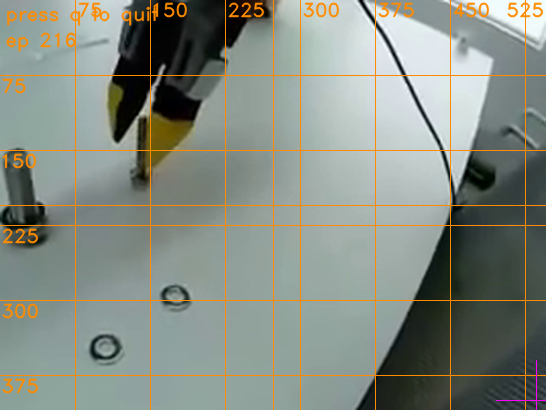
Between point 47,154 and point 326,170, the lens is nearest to point 47,154.
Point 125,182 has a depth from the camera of 13.8 inches.
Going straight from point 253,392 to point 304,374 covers 1.4 inches.
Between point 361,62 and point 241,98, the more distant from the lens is point 361,62.
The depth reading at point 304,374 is 9.8 inches.
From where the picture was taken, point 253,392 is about 9.0 inches away.
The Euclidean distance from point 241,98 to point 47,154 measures 10.7 inches.
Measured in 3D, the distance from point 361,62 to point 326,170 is 21.2 inches.
